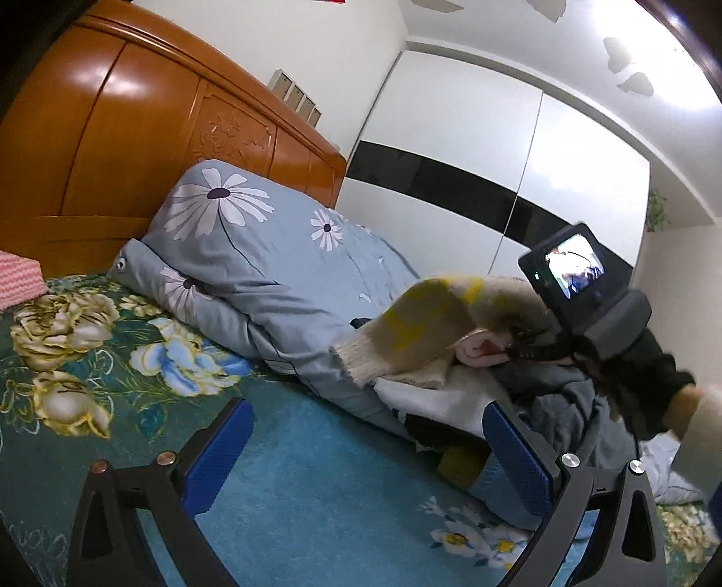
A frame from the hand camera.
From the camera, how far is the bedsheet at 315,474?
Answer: 10 in
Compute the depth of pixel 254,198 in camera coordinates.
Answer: 20 in
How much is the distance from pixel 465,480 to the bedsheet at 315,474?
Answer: 7 in
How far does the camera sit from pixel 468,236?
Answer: 61 in
